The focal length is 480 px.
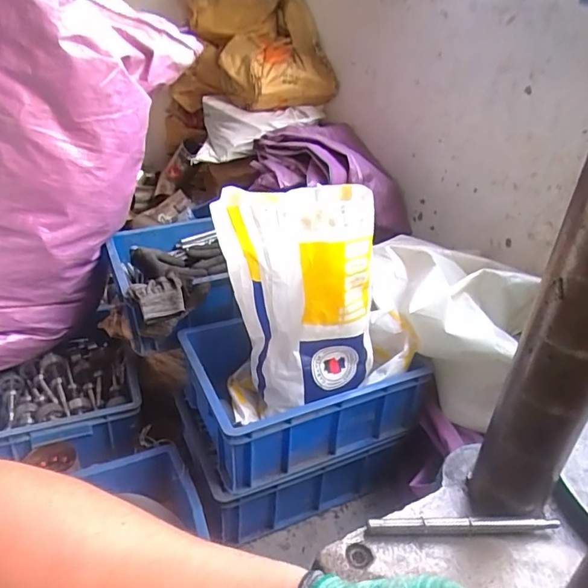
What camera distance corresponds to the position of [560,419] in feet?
1.194

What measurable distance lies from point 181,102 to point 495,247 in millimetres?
1021

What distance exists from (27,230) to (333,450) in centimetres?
66.3

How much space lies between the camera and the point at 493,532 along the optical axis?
40.9 cm

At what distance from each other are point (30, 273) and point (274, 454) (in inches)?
21.98

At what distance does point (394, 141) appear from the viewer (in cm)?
132.7

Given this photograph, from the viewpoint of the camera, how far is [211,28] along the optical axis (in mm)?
1264

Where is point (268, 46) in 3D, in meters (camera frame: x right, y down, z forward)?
(-0.071, -0.704, 1.365)

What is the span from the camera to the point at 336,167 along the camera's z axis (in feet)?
3.457

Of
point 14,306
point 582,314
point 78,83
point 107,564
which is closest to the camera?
point 107,564

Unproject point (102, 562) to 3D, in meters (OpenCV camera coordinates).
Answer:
(-0.106, 0.149, 0.267)

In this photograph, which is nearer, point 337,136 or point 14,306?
point 14,306

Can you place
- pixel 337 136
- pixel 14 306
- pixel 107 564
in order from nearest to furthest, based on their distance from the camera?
pixel 107 564, pixel 14 306, pixel 337 136

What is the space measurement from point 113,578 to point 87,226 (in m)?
0.741

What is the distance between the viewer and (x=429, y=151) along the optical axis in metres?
1.185

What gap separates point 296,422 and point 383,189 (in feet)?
2.116

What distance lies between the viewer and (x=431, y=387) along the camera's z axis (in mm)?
857

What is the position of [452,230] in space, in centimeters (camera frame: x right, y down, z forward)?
(39.4, -15.9, 119.6)

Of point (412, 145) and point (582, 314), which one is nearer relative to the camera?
point (582, 314)

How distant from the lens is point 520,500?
41.5 centimetres

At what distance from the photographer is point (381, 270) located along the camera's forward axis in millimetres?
964

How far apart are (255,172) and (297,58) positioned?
0.345m
